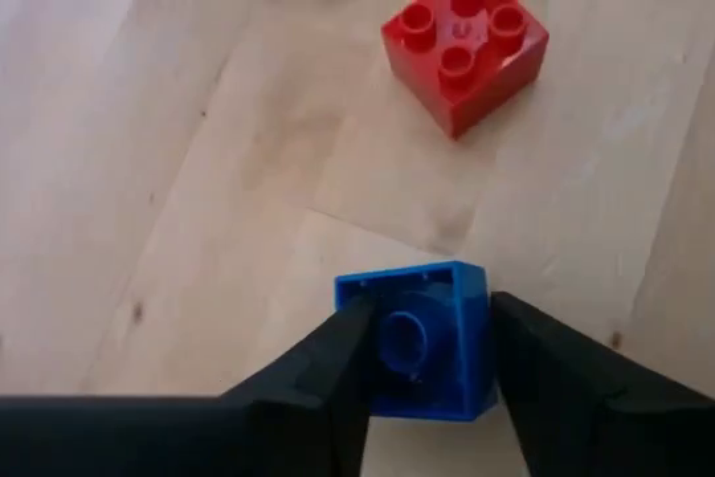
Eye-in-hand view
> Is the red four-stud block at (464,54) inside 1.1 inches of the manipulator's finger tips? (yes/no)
No
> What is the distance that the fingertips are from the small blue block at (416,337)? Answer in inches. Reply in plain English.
From the end effector fingertips to the small blue block at (416,337) it is 0.8 inches.
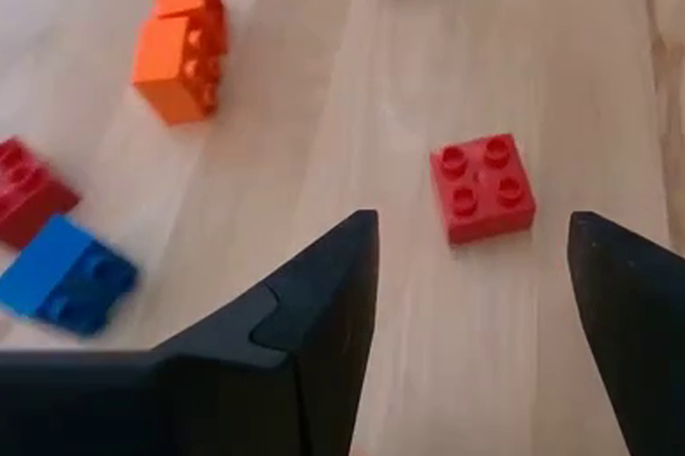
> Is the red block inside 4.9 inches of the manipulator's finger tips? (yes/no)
Yes
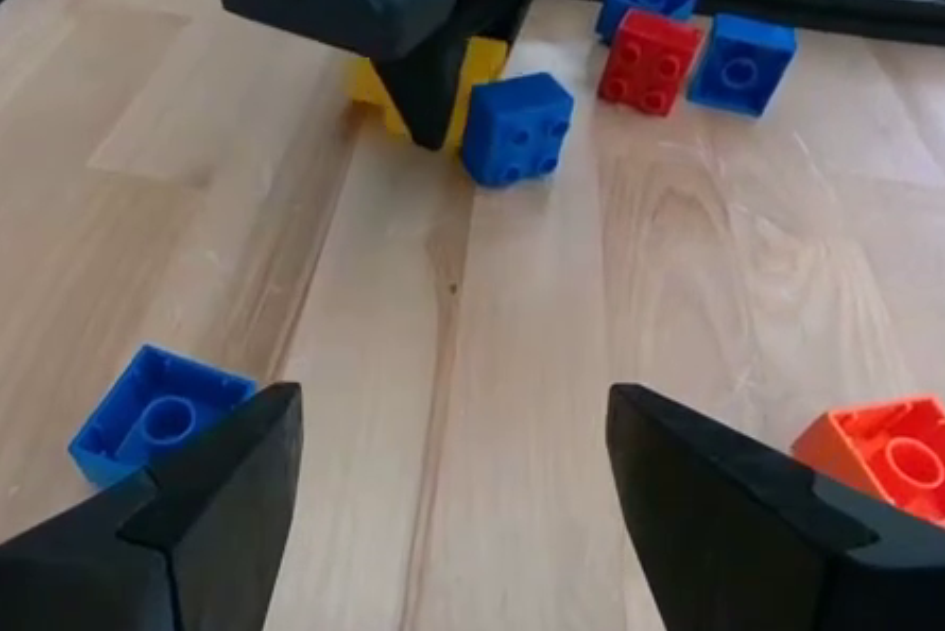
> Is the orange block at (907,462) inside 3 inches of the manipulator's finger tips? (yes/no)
No
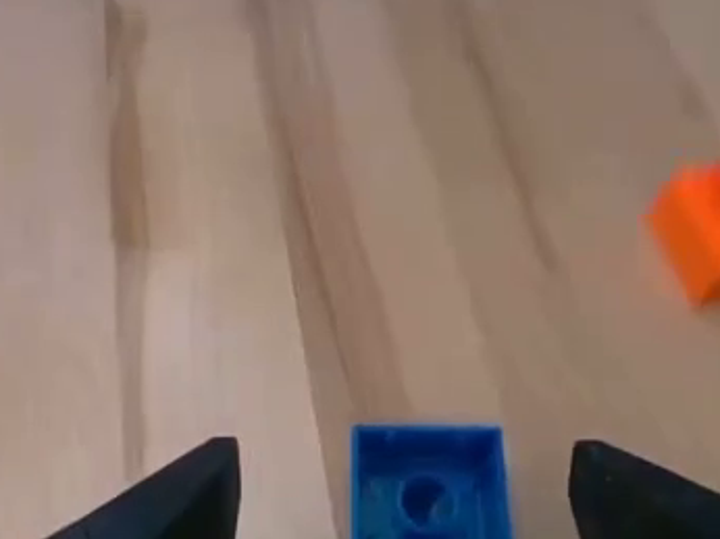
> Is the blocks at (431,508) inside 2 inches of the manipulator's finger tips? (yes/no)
Yes
